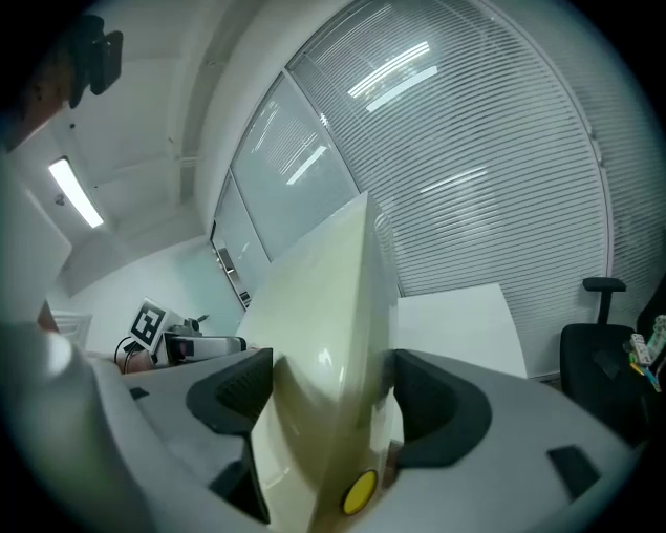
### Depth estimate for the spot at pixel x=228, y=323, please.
2.476 m

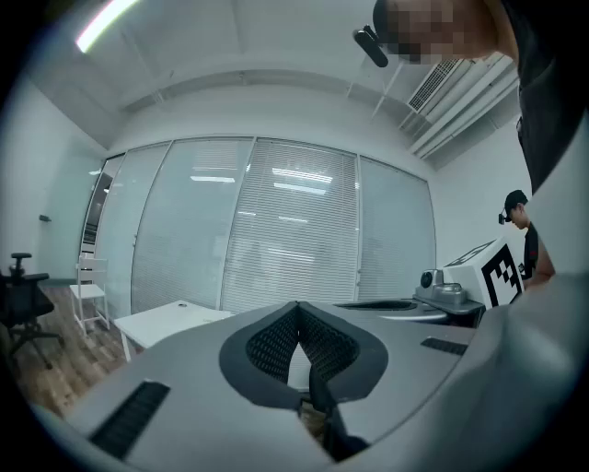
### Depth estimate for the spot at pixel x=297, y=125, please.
1.259 m

